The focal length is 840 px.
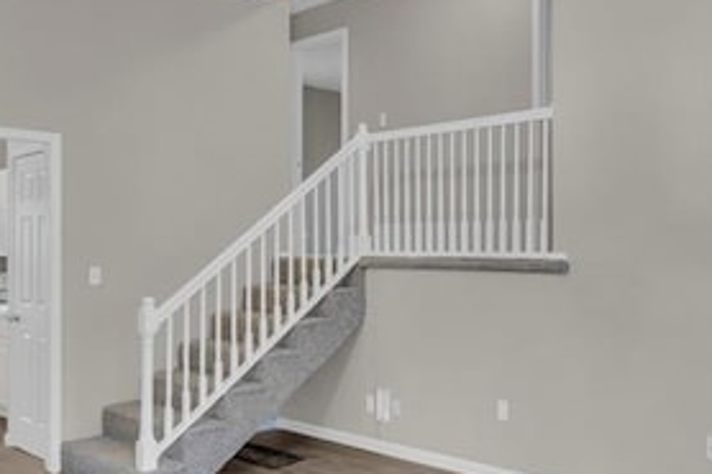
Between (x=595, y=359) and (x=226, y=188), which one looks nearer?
(x=595, y=359)

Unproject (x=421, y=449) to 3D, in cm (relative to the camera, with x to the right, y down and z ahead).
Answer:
(46, 144, 565)

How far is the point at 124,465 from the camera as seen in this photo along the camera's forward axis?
519 cm

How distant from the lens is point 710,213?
3934 mm

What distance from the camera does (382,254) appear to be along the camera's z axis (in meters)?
5.99

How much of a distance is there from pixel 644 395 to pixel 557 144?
4.99 ft

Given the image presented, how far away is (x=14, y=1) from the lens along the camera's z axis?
577 cm

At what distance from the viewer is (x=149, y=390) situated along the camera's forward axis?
16.6 ft

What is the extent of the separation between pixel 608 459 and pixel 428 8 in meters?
4.32

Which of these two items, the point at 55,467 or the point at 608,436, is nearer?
the point at 608,436

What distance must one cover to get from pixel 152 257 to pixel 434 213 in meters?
2.06

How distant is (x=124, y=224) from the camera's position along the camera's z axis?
20.1 feet

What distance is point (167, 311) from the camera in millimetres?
5195

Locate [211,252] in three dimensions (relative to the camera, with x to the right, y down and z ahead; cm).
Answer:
(-102, 12, 645)

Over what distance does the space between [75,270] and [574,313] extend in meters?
3.34

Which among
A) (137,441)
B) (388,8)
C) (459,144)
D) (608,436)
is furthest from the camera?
(388,8)

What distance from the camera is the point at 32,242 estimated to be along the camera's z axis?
20.5 ft

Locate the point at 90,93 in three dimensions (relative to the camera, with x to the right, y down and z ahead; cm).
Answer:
(-170, -94, 601)

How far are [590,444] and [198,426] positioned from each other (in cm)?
233

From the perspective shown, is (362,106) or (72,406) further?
(362,106)

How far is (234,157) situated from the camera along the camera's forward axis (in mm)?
6548

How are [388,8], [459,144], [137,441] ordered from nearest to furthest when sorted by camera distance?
[137,441] → [459,144] → [388,8]

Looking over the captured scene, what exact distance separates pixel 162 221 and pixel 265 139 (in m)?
1.00
